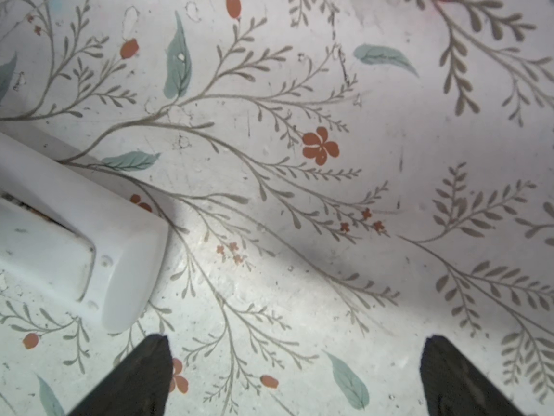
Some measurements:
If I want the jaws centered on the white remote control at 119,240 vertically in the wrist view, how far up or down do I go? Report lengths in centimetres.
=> Up: 0.9 centimeters.
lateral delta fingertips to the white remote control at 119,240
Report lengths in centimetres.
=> Left: 6.8 centimeters.
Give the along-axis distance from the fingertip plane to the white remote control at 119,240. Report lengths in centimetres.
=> 3.9 centimeters.
